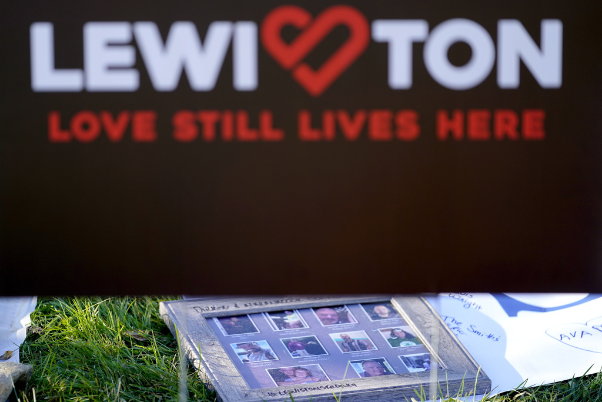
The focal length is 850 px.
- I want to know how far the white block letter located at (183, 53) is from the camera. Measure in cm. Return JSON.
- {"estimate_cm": 88.0}
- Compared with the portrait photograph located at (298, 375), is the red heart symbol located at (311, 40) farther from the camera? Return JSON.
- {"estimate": false}
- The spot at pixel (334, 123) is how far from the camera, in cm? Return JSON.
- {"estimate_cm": 88.8}
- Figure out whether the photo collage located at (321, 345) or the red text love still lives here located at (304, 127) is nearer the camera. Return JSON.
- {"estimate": "red text love still lives here"}
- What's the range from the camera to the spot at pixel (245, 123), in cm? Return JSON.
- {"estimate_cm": 88.8}
